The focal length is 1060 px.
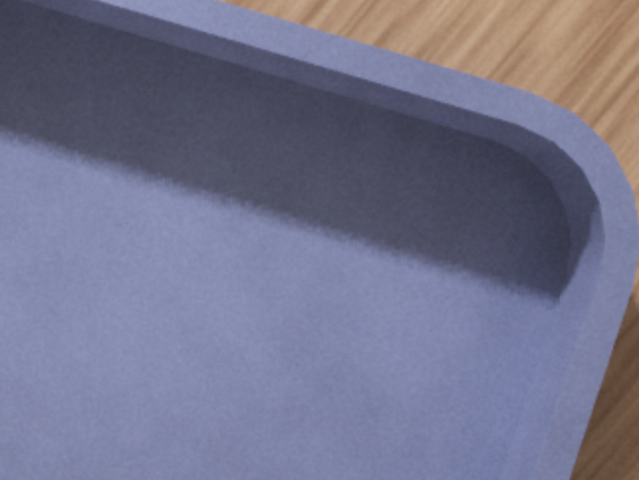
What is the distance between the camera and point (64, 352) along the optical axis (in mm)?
199

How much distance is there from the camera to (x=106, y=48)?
0.661ft

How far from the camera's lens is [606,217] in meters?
0.182

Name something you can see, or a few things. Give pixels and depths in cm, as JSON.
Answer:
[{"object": "tray", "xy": [16, 371], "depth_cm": 19.9}]

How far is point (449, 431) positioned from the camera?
201mm

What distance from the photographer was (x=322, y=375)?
0.659 feet

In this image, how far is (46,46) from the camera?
20.1 centimetres

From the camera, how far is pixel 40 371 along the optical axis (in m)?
0.199
